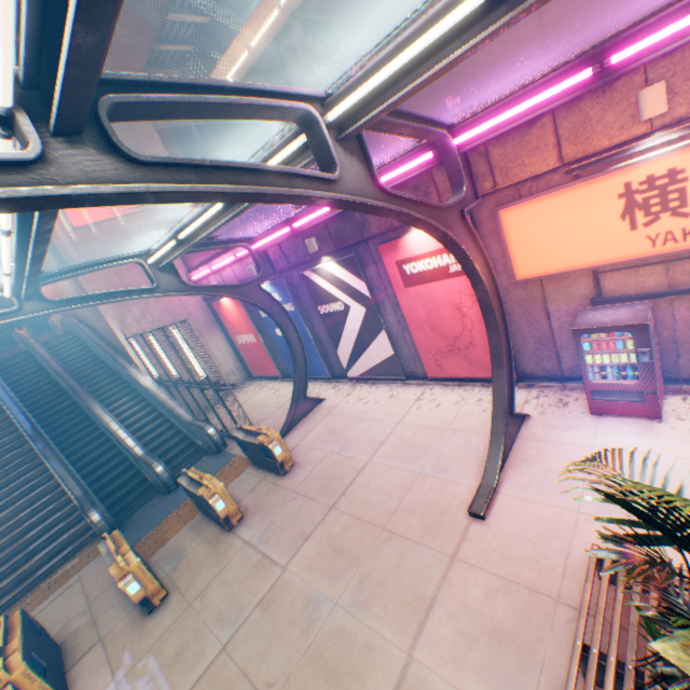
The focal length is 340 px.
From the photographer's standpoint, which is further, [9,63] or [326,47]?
[326,47]

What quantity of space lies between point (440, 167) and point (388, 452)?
6771mm

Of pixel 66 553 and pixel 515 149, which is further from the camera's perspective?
pixel 66 553

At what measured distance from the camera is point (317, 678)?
4.95 meters

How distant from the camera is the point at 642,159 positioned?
5.39m

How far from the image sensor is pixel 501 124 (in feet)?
18.6

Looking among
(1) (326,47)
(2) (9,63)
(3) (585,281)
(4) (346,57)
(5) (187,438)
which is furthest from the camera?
(1) (326,47)

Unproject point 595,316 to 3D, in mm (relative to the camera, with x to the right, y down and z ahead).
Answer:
(4796, -547, 6602)

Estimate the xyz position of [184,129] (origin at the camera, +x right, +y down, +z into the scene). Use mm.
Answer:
(-8462, -11368, 18234)

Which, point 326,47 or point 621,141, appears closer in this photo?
point 621,141

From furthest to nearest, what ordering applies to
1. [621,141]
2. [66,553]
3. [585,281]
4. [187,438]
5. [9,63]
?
[187,438], [66,553], [585,281], [621,141], [9,63]

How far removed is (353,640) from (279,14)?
66.4 ft

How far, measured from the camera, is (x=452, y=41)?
311 centimetres

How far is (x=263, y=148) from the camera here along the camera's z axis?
22.5 meters

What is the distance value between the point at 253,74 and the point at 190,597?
25776mm

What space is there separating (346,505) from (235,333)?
38.5ft

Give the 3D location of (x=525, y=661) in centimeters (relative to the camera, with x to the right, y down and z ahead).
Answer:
(220, 386, 421)

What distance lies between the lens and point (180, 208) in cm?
1717

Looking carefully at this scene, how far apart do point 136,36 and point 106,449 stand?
1487 centimetres

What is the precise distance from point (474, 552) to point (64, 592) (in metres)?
10.6

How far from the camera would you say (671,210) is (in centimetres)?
548

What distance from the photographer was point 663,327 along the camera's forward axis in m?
6.55

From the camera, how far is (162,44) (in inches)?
587
